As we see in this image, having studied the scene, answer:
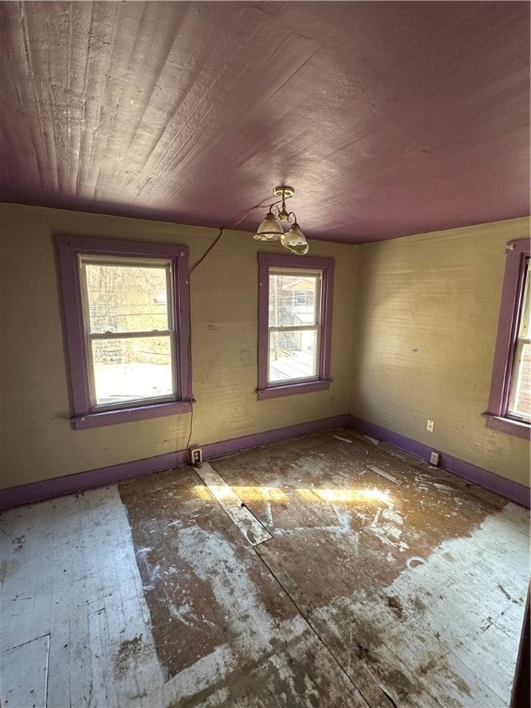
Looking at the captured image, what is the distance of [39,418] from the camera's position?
2568 millimetres

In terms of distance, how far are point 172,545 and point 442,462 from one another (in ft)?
8.31

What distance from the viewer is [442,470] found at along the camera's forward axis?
3113 millimetres

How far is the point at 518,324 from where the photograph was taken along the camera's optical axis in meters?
2.62

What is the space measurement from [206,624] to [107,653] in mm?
454

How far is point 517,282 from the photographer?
2564 millimetres

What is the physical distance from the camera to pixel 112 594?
1.81m

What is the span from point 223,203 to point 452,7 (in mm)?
1682

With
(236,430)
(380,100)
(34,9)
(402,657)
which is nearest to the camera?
(34,9)

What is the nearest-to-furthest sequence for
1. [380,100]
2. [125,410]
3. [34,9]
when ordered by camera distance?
[34,9], [380,100], [125,410]

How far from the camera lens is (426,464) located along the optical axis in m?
3.24

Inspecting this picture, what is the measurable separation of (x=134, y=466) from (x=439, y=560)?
2.48m

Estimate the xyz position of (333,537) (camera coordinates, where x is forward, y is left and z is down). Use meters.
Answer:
(2.26, -0.47, 1.27)

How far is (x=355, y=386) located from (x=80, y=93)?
3748 millimetres

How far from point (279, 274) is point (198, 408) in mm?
1656

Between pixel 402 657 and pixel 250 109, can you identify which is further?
pixel 402 657

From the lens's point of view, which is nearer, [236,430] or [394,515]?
[394,515]

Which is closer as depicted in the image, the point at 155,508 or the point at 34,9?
the point at 34,9

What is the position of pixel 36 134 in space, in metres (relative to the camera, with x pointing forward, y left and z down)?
(1.30, 0.91, -0.87)

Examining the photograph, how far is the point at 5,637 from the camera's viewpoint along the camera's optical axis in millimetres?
1586

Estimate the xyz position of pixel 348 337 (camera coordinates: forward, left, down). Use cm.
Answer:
(411, -104, -20)

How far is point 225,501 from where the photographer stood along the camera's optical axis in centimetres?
266

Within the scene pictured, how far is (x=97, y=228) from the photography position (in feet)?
8.45
